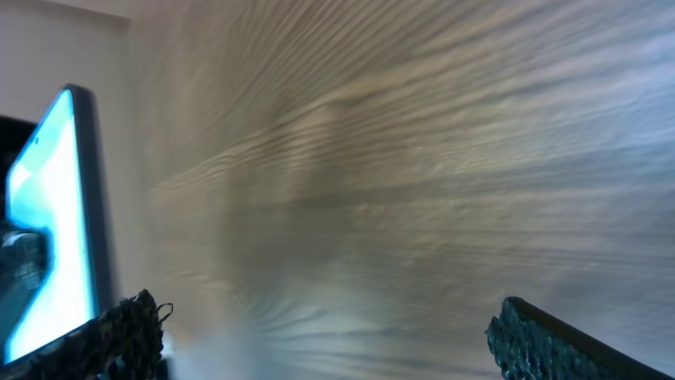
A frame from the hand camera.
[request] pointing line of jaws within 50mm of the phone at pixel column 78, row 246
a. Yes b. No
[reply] b
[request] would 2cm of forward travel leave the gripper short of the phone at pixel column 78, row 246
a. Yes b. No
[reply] a
